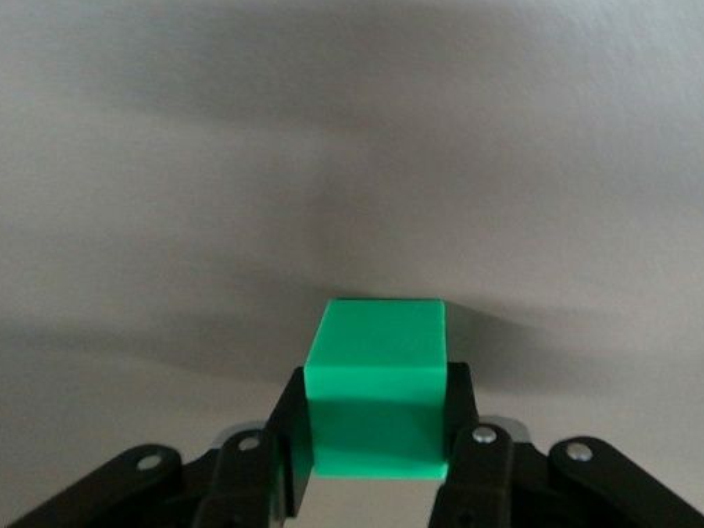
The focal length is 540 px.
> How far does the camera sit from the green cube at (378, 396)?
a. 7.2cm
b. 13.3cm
b
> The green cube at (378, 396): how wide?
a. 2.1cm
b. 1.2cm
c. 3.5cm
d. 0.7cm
c
